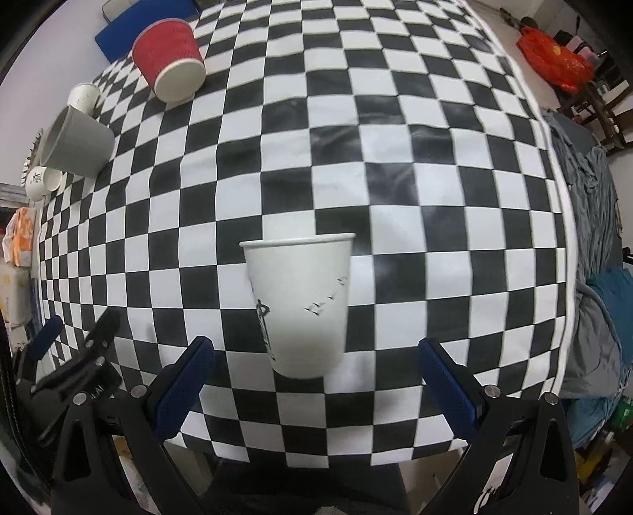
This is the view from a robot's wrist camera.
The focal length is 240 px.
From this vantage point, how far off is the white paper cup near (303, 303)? 134 mm.
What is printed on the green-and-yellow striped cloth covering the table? It's black-and-white checkered, not striped.
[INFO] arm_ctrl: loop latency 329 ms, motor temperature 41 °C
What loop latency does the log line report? The log line reports a loop latency of 329 ms.
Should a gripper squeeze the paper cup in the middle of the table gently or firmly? Gently
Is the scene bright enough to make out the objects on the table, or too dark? Bright enough
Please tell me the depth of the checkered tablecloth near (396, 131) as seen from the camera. 186 mm.
